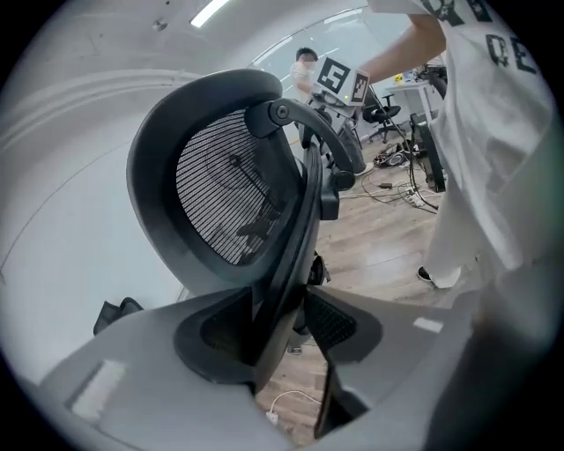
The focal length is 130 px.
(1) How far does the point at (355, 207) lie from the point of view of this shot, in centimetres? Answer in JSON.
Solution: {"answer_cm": 131.7}
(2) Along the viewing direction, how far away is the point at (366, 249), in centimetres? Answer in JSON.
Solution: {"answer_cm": 95.2}
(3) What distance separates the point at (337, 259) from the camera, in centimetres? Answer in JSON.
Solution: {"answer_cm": 106.3}
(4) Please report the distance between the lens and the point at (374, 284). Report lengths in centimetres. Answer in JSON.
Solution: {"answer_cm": 74.9}
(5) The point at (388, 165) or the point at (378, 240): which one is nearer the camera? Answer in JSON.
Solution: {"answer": "point at (378, 240)"}
